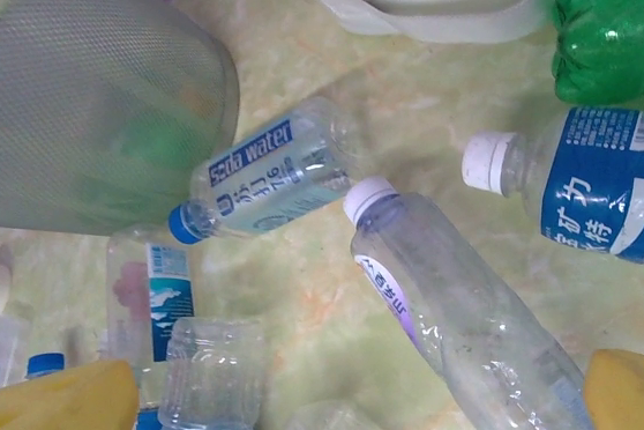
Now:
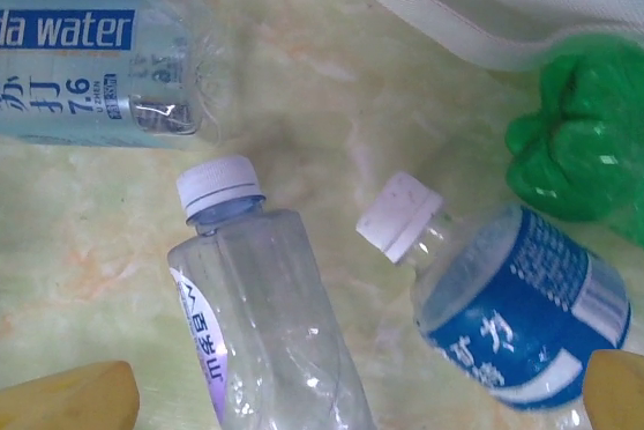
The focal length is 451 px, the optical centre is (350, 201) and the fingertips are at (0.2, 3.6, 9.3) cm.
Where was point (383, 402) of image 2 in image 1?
[558, 322]
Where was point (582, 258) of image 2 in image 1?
[631, 114]
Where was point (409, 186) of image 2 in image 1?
[486, 135]
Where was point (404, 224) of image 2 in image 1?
[490, 159]
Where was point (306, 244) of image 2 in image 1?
[435, 210]
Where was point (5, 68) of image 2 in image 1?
[237, 182]
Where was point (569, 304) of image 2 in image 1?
[625, 144]
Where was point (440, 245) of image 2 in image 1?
[523, 162]
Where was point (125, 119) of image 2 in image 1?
[302, 180]
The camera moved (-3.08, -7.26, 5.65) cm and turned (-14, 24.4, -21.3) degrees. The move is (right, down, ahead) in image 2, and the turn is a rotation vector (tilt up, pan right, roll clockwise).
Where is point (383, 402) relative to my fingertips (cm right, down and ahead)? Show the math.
In image 1: (558, 322)
Lens distortion: small
With the camera's turn undone = (558, 322) rotated by (14, -24.4, 21.3) degrees = (321, 231)
Shift in y = 231 - 402 = -171 px
Pixels from centre = 231 - 201 = 30 px
Depth = (focal length * move down - pixels from centre * move ahead) / shift = (451 * (-7.26) - 30 * 5.65) / (-171) = (-3274.26 - 169.5) / (-171) = -3443.76 / (-171) = 20.1 cm
Right of the camera = (x - centre x) * depth / focal length = (383 - 350) * 20.1 / 451 = 1.5 cm
Down from the camera = (y - centre y) * depth / focal length = (402 - 201) * 20.1 / 451 = 9.0 cm
From the fingertips = (right, down, depth) - fingertips = (1.5, 9.0, 20.1) - (0.2, 3.6, 9.3) = (1.3, 5.4, 10.8) cm
Would the fingertips close on that exact spot? no
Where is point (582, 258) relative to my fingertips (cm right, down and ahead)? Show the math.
In image 1: (631, 114)
Lens distortion: small
With the camera's turn undone = (631, 114) rotated by (14, -24.4, 21.3) degrees = (449, 83)
Shift in y = 83 - 258 = -175 px
Pixels from centre = 83 - 201 = -118 px
Depth = (focal length * move down - pixels from centre * move ahead) / shift = (451 * (-7.26) - (-118) * 5.65) / (-175) = (-3274.26 - (-666.7)) / (-175) = -2607.56 / (-175) = 14.9 cm
Right of the camera = (x - centre x) * depth / focal length = (582 - 350) * 14.9 / 451 = 7.7 cm
Down from the camera = (y - centre y) * depth / focal length = (258 - 201) * 14.9 / 451 = 1.9 cm
From the fingertips = (right, down, depth) - fingertips = (7.7, 1.9, 14.9) - (0.2, 3.6, 9.3) = (7.5, -1.7, 5.6) cm
Would the fingertips close on that exact spot? no
